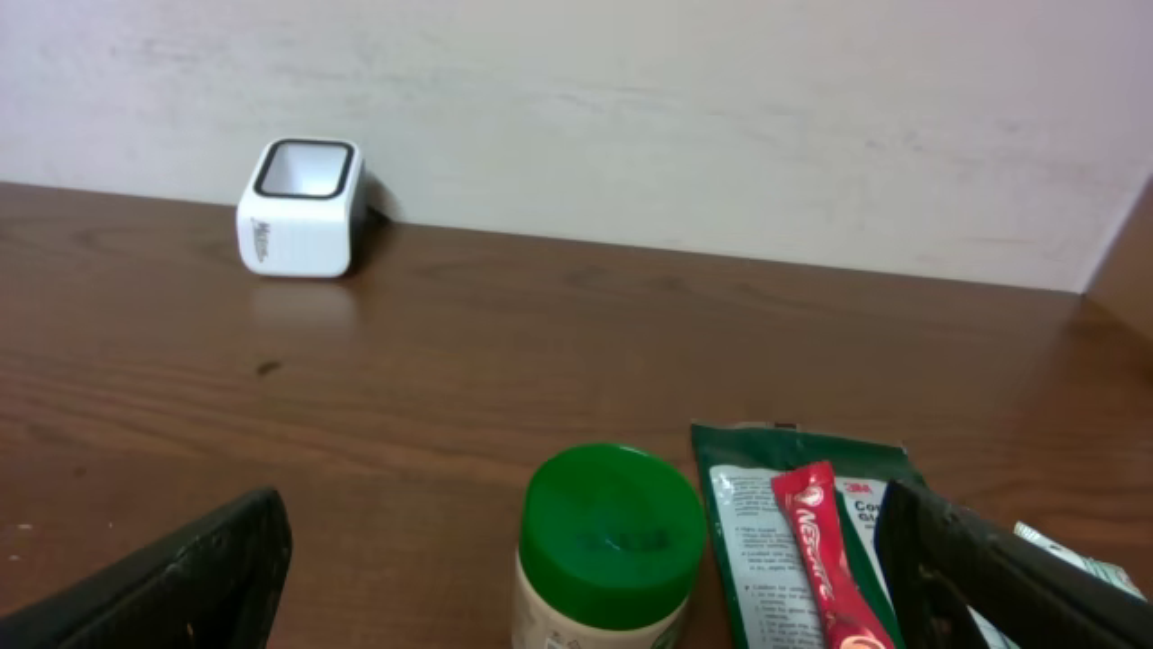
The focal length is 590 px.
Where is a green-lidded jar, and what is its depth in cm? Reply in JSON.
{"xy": [609, 548], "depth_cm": 19.4}
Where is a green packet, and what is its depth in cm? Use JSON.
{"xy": [746, 453], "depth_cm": 35.5}
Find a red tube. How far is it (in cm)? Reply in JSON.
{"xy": [802, 487], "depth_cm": 30.4}
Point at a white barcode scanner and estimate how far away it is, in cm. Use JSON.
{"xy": [301, 210], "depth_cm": 46.5}
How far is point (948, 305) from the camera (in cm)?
57.3
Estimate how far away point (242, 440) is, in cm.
33.0
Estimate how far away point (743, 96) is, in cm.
54.1
